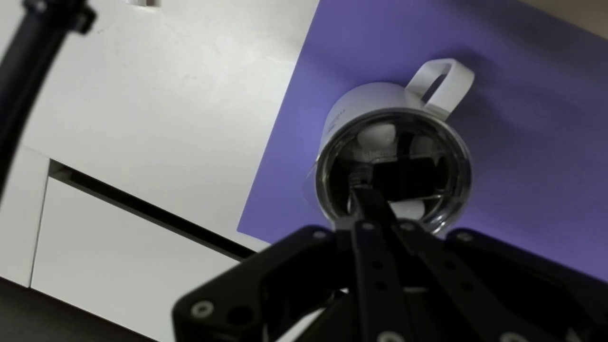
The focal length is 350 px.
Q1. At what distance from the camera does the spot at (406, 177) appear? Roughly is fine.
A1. 19 cm

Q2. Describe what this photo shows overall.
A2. A black gripper reaches over a white mug with a shiny metallic rim, which has some pale and dark things inside it. The mug stands on a purple sheet on a white surface. A black rod is visible in the upper left corner.

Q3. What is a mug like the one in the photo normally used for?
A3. It is normally used for drinking hot or cold drinks.

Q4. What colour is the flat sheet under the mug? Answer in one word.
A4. Purple

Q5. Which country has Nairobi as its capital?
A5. Nairobi is the capital of Kenya.

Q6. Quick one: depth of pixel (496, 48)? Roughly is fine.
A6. 25 cm

